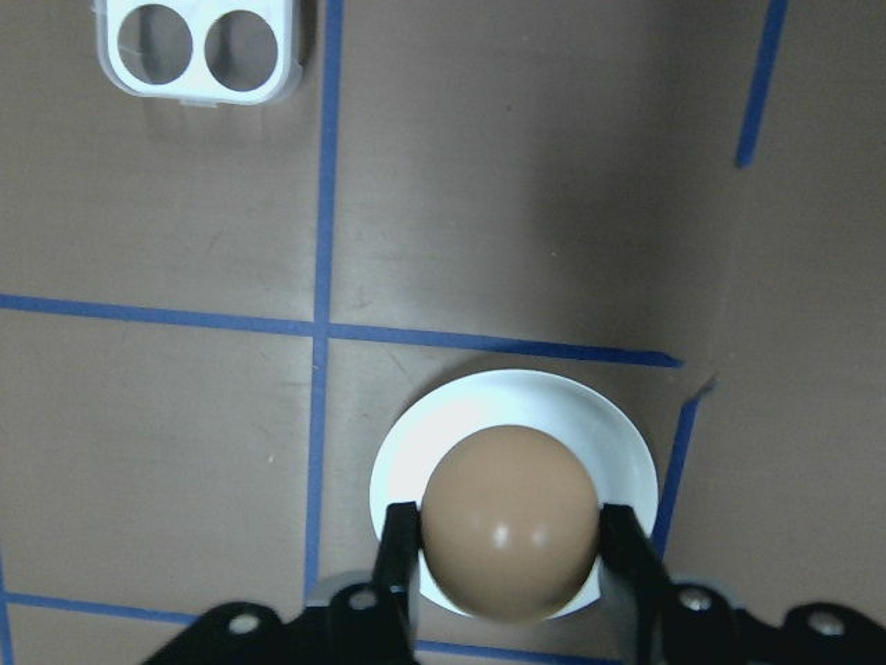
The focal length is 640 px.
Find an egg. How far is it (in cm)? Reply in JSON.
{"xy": [511, 521], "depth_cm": 13.5}
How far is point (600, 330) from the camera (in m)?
0.393
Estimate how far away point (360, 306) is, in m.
0.399
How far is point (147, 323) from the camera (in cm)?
41.1
